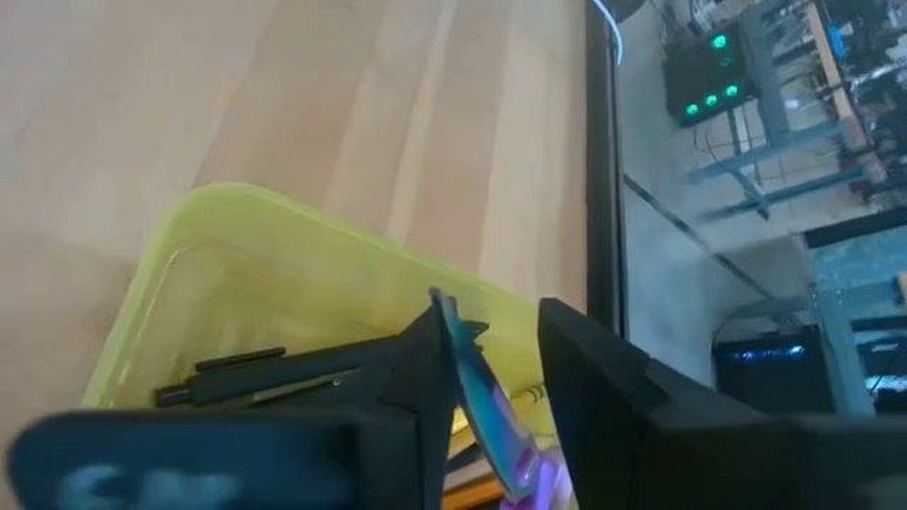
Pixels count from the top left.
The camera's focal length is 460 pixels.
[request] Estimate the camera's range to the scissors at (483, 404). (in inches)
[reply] ~3.6 inches
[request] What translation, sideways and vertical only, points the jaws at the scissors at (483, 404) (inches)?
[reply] Left 0.2 inches and down 0.2 inches
